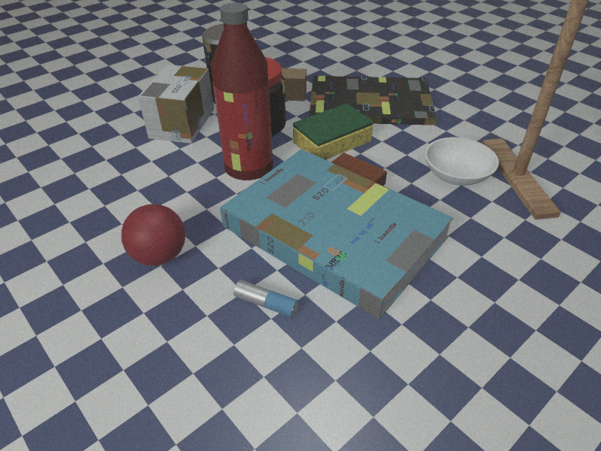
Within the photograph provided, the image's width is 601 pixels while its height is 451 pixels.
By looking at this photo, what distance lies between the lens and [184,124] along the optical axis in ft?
2.325

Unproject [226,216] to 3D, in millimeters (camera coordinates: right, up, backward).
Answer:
(-86, 11, -581)

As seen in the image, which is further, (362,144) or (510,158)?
(362,144)

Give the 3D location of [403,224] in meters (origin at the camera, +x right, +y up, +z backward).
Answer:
(0.114, 0.001, -0.556)

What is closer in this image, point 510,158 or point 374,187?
point 374,187

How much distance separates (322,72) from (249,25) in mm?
261

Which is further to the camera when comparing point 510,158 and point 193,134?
point 193,134

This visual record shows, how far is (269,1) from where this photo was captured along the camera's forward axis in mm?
1154

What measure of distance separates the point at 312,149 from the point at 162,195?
0.682ft

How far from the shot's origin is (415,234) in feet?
1.783

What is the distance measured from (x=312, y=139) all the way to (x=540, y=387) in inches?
15.68

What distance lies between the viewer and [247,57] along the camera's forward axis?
22.13 inches

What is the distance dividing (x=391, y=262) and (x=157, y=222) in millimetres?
243

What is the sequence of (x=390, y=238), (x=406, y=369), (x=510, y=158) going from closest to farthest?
(x=406, y=369)
(x=390, y=238)
(x=510, y=158)

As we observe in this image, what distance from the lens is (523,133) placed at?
742 millimetres

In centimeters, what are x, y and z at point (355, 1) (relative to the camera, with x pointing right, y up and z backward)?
(12.6, 51.1, -115.0)

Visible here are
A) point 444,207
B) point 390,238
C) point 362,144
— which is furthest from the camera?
point 362,144

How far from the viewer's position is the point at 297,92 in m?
0.807

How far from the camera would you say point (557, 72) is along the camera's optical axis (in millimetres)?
552

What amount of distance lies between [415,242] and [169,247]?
10.17 inches

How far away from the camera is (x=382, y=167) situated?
683 mm

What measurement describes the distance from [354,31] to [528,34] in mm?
347

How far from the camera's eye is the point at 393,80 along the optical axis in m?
0.843
